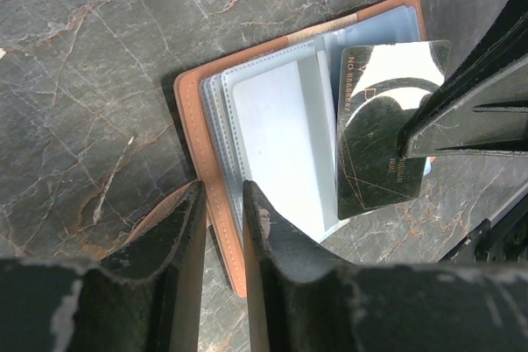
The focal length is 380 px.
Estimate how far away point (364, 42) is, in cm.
18.1
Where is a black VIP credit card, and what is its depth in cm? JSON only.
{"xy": [390, 72], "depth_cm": 17.3}
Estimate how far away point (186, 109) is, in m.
0.140
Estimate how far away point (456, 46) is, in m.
0.245
